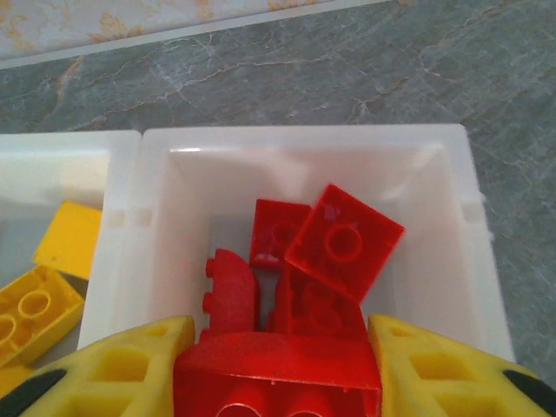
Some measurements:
Which side edge of the image is the yellow-orange lego at (66, 248) not nearer to than the red lego at (279, 219), right or left? Answer: Right.
If the red lego at (279, 219) tows the yellow-orange lego at (66, 248) behind it, which way is the pair heading in the image, right or left? Answer: Right.
